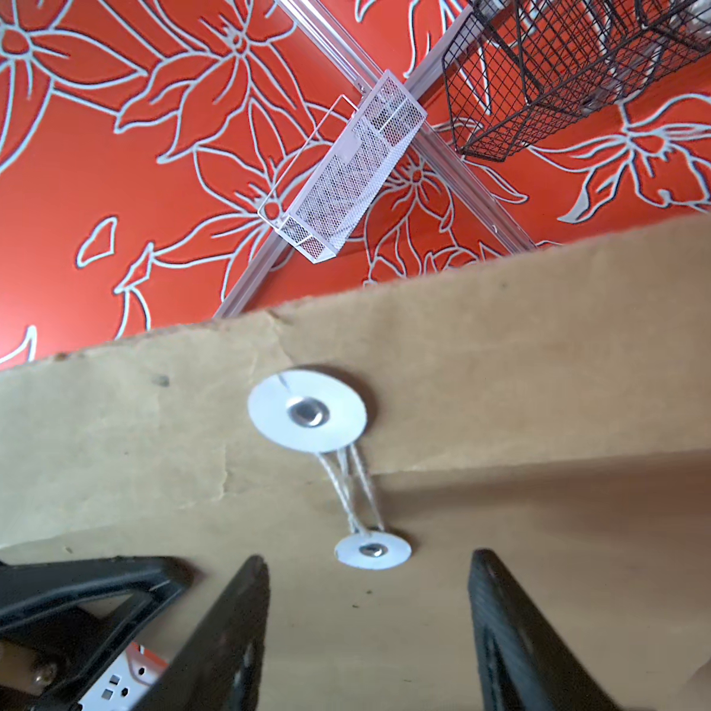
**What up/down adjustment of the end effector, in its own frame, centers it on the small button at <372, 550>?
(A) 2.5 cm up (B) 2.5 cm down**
(B) 2.5 cm down

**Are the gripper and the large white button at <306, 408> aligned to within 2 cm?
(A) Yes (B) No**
(B) No

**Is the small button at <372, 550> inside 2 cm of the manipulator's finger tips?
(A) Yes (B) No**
(B) No

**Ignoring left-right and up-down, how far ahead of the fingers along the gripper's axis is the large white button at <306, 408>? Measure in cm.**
1.5 cm.

